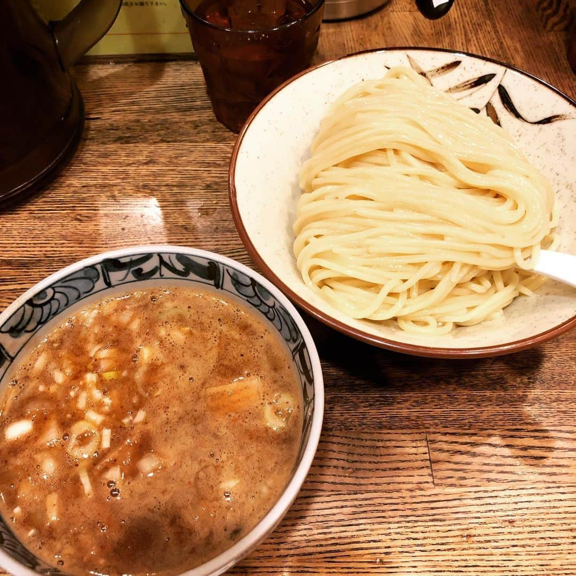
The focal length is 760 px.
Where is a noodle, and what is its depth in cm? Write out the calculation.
Location: (418, 209)
Edge pixels: (321, 129), (531, 293)
Span in pixels = √((531 - 321)² + (293 - 129)²) = 266 px
Actual span ≈ 15.5 cm
Distance from the camera = focal length × actual span / span in pixels = 760 × 15.5 / 266 = 44.3 cm
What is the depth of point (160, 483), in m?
0.358
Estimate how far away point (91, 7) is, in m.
0.490
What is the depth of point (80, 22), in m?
0.491
